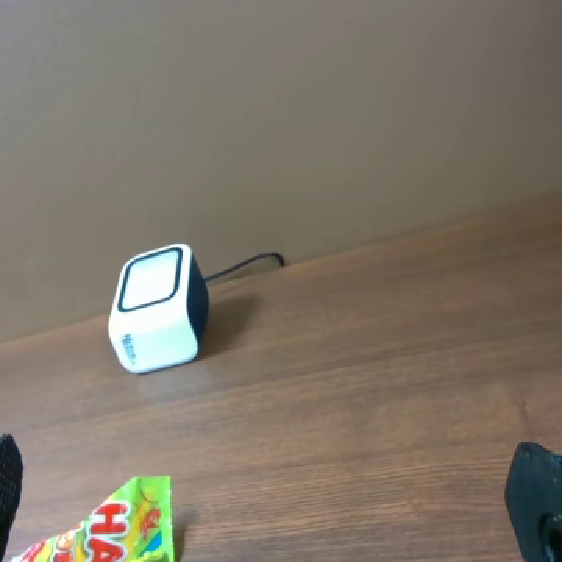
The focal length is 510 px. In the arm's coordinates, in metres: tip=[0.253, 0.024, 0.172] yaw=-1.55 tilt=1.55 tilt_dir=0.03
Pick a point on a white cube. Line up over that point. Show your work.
White cube: pixel (160, 314)
Where the gripper would land: below the image
Gap right in the image ≈ -0.159 m
Gap up in the image ≈ 0.366 m
Image right, in the arm's axes = (cos(yaw), sin(yaw)) = (cos(-1.55), sin(-1.55)) = (0.021, -1.000)
Image up, in the arm's axes = (-sin(yaw), cos(yaw)) = (1.000, 0.021)
Move = gap right × image right + gap up × image up = -0.159 × (0.021, -1.000) + 0.366 × (1.000, 0.021) = (0.363, 0.167) m
Goal = tip + move = (0.253, 0.024) + (0.363, 0.167) = (0.616, 0.191) m
Length of the move = √(0.363² + 0.167²) = 0.400 m
Lined up to begin with (within 0.02 m)? 0.400 ≥ 0.02, so no
